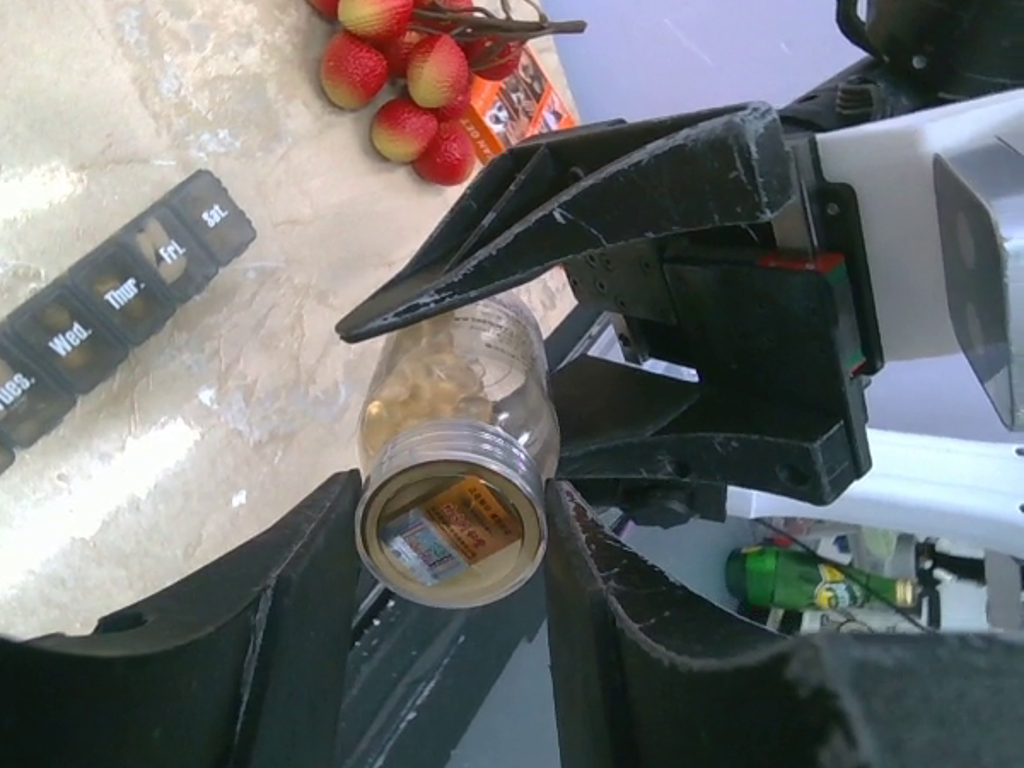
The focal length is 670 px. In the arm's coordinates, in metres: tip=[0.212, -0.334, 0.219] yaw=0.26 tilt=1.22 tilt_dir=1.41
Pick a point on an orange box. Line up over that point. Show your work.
Orange box: at (517, 108)
Where the gripper would land: (105, 495)
Gap right in the image ~ 0.244 m
Gap up in the image ~ 0.288 m
Image right, in the arm's axes = (cos(yaw), sin(yaw)) = (cos(0.26), sin(0.26)) = (0.966, 0.257)
Image up, in the arm's axes = (-sin(yaw), cos(yaw)) = (-0.257, 0.966)
Move = gap right * image right + gap up * image up = 0.244 * (0.966, 0.257) + 0.288 * (-0.257, 0.966) = (0.162, 0.341) m
Goal = tip + move = (0.212, -0.334) + (0.162, 0.341) = (0.374, 0.007) m
Length of the move = sqrt(0.162**2 + 0.341**2) = 0.378 m
Lined up already (within 0.02 m)? 0.378 >= 0.02, so no
